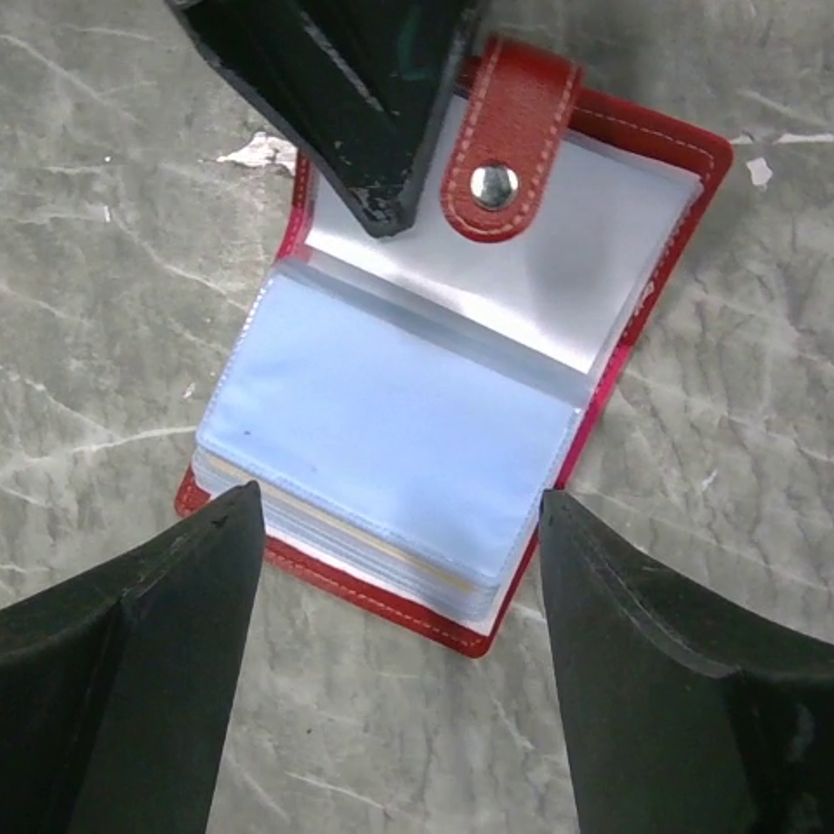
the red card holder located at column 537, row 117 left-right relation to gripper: Right
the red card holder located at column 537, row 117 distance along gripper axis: 64 millimeters
